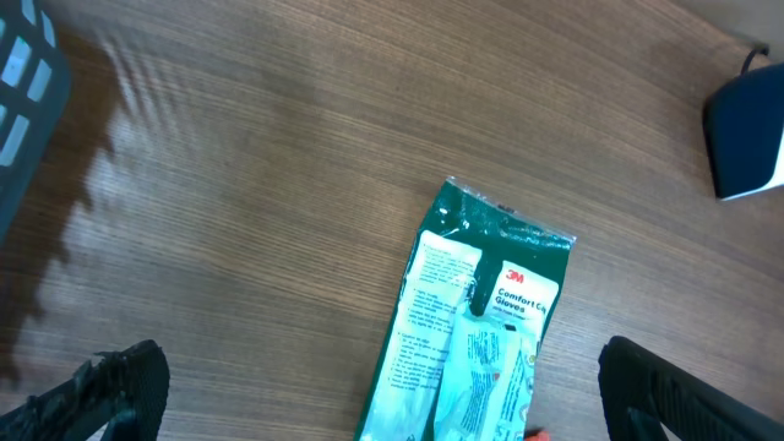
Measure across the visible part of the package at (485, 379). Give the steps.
Physical span ≈ 6.3 cm
Edge pixels: (444, 372), (531, 388)
Apparent span = √((531 - 444)² + (388 - 372)²) = 88 px
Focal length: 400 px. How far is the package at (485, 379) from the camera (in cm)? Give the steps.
Distance = focal length · physical span / apparent span = 400 · 6.3 / 88 = 28.6 cm
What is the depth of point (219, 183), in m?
0.28
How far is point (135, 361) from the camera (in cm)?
7.9
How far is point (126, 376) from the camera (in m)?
0.08
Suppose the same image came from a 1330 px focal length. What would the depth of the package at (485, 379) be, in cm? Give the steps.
Distance = focal length · physical span / apparent span = 1330 · 6.3 / 88 = 95.2 cm
